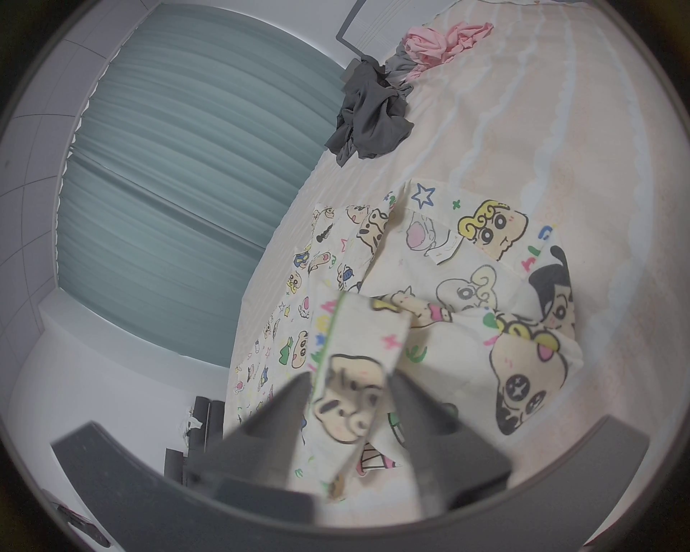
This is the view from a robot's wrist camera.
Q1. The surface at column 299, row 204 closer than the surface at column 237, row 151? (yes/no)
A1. yes

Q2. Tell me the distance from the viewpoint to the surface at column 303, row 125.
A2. 119.0 cm

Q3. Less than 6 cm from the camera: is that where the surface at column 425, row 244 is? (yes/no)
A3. no

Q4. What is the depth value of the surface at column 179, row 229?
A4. 119.1 cm

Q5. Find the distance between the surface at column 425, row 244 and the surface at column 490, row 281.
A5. 6.3 cm

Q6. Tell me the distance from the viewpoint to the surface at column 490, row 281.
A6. 9.4 cm

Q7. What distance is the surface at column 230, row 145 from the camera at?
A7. 107.3 cm

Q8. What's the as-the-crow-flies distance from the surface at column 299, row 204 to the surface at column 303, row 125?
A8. 92.4 cm

